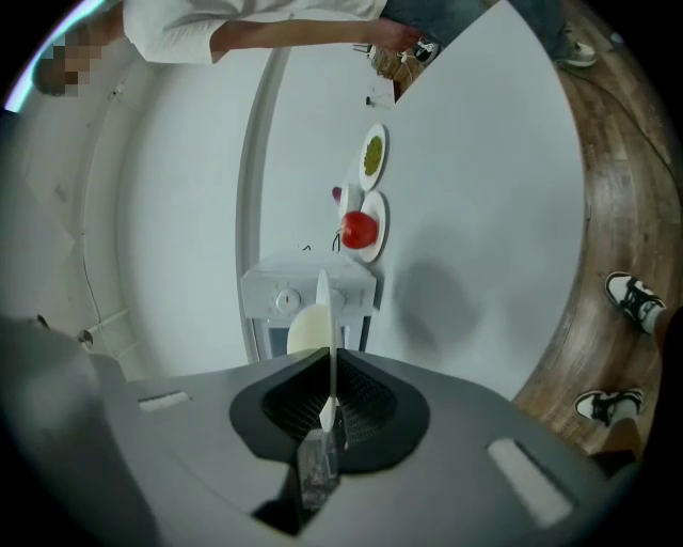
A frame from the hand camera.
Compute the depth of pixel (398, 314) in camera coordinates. Looks like 24 cm.
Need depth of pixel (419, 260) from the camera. The depth is 20 cm.
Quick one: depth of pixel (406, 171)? Pixel (406, 171) sits about 22 cm away.
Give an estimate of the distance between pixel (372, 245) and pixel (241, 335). Around 153 cm.
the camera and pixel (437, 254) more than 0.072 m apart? yep
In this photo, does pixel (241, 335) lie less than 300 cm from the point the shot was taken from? yep
